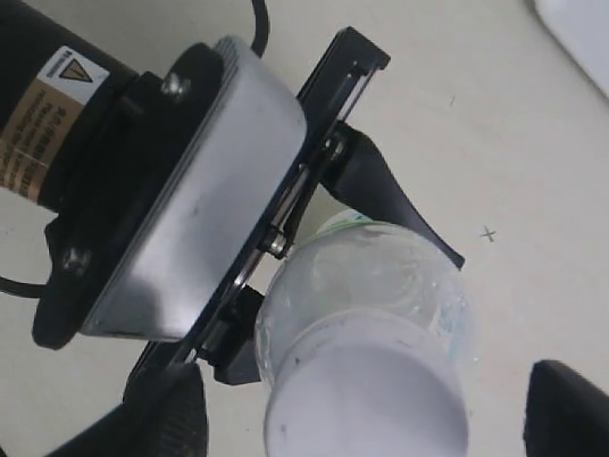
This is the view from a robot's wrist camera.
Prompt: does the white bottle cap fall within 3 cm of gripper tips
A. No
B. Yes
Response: B

